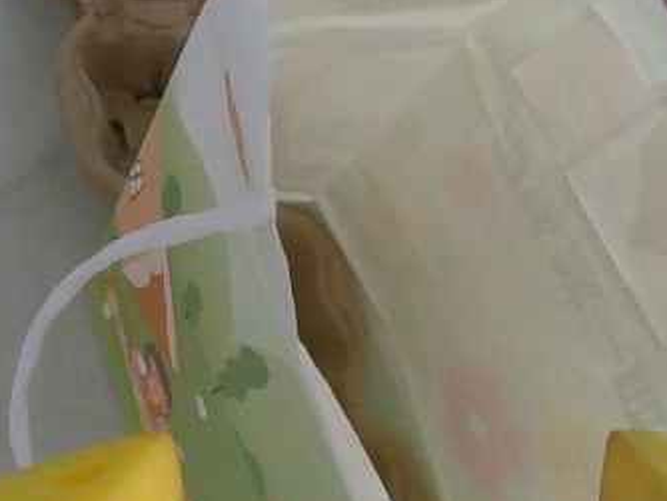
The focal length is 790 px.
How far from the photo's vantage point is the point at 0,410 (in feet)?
1.185

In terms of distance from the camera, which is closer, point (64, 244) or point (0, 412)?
point (0, 412)

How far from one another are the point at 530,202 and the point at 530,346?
0.058 metres

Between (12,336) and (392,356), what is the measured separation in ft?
0.582

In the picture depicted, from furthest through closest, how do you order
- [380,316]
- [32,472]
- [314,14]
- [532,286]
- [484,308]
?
[380,316]
[484,308]
[532,286]
[314,14]
[32,472]

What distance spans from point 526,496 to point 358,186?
0.496 feet

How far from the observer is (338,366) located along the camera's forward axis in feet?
1.274

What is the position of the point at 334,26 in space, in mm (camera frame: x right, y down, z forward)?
(0, -69, 239)

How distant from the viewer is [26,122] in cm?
40.8

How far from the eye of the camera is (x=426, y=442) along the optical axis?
37.8 centimetres

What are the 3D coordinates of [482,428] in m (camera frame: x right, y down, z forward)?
(0.064, 0.075, 0.338)

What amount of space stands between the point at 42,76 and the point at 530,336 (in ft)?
0.947

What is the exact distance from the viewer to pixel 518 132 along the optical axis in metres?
0.267

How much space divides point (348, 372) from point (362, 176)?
0.096 meters

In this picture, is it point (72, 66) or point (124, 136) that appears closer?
point (72, 66)

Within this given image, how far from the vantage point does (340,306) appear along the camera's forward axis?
391 mm

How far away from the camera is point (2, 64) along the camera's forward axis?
1.357ft

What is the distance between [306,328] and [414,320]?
0.187 feet

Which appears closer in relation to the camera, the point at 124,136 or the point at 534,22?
the point at 534,22

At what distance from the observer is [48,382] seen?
14.65 inches

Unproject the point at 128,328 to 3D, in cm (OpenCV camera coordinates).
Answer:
(-8.4, 3.2, 33.5)

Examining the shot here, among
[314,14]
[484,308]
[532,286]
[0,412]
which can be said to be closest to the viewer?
[314,14]

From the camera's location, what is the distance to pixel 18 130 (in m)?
0.405
